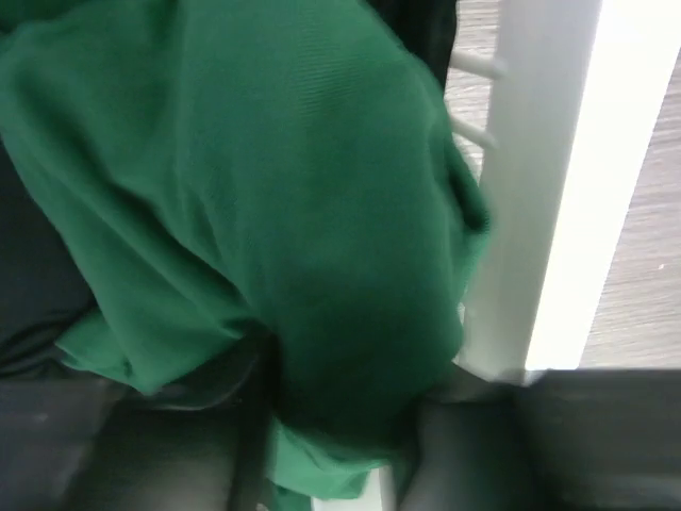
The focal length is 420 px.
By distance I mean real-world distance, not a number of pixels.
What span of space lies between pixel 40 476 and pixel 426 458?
0.054m

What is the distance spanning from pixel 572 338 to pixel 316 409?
0.074 metres

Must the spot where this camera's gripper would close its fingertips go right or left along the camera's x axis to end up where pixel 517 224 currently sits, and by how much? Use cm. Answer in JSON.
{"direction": "right", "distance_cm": 5.1}

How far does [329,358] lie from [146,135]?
88mm

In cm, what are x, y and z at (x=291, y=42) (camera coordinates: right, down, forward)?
(-1.1, -4.9, 9.4)

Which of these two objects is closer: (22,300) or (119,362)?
(22,300)

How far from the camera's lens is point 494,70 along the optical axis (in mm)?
110

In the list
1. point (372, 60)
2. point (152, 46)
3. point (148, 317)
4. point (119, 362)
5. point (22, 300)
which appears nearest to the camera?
point (372, 60)

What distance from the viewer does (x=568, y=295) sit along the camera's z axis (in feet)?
0.357

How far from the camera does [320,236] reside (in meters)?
0.098

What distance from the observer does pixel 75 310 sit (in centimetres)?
19.6

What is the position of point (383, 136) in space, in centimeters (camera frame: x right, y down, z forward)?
(1.0, -2.7, 9.5)

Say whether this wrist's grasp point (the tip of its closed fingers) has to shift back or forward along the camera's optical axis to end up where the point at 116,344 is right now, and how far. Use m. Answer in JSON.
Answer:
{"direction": "forward", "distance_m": 0.054}

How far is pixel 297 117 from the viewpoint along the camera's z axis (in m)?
0.096

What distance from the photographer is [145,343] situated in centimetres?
15.9

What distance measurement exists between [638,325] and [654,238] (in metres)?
0.083

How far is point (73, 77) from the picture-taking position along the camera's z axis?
128 mm

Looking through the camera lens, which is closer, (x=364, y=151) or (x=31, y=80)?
(x=364, y=151)

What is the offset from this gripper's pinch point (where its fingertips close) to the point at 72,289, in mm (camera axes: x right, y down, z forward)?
(-119, -4, 39)

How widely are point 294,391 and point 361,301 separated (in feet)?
0.097

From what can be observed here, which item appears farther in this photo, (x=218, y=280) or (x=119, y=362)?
(x=119, y=362)

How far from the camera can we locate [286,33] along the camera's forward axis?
0.308 feet

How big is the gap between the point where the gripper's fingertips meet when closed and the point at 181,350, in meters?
0.060

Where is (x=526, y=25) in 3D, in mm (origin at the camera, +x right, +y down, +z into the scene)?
(43, -54, 96)

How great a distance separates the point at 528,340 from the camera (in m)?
0.118

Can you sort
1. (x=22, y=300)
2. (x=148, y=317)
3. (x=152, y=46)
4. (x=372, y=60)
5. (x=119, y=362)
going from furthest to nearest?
1. (x=119, y=362)
2. (x=22, y=300)
3. (x=148, y=317)
4. (x=152, y=46)
5. (x=372, y=60)

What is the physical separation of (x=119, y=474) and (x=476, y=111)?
0.766 feet
